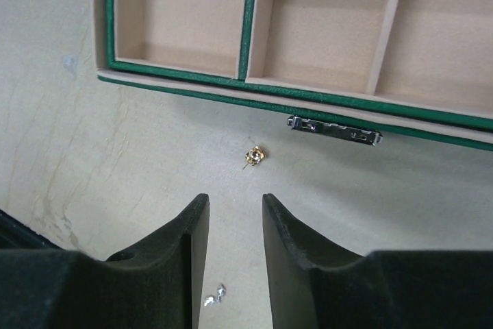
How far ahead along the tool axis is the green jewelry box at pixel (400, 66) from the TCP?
20mm
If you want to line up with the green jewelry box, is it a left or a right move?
right
